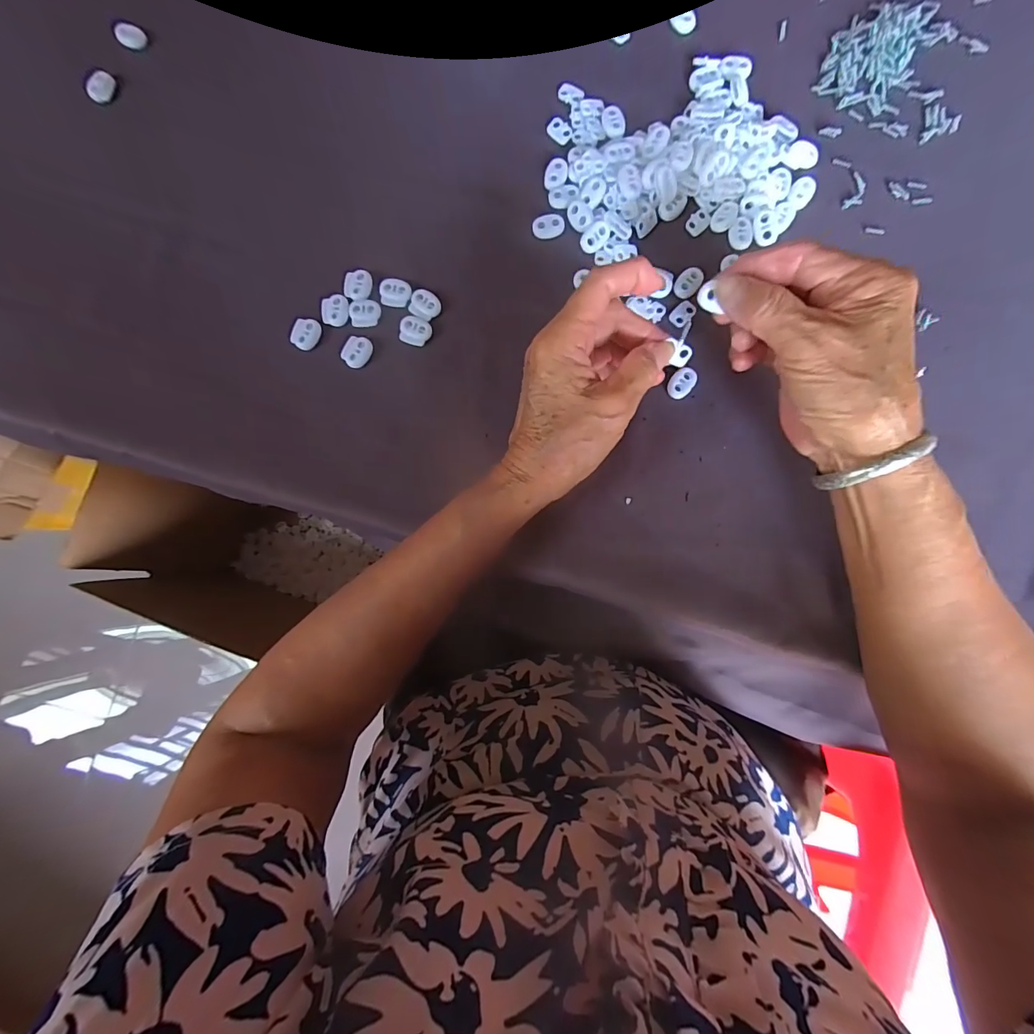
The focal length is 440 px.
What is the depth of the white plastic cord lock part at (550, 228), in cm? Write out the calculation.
Endpoints: (531, 226), (565, 226)
Real size ≈ 2.4 cm
Size in pixels = 565 - 531 = 34 px
Distance from the camera = focal length × real size / size in pixels = 440 × 2.4 / 34 = 31.1 cm
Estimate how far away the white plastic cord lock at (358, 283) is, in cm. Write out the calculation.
Endpoints: (358, 269), (358, 300)
Real size ≈ 2.2 cm
Size in pixels = 300 - 269 = 31 px
Distance from the camera = focal length × real size / size in pixels = 440 × 2.2 / 31 = 31.2 cm
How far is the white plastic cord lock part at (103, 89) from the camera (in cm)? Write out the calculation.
Endpoints: (102, 69), (102, 105)
Real size ≈ 2.8 cm
Size in pixels = 105 - 69 = 36 px
Distance from the camera = focal length × real size / size in pixels = 440 × 2.8 / 36 = 34.2 cm
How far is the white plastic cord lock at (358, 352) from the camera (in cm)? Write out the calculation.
Endpoints: (355, 335), (355, 369)
Real size ≈ 2.4 cm
Size in pixels = 369 - 335 = 34 px
Distance from the camera = focal length × real size / size in pixels = 440 × 2.4 / 34 = 31.1 cm
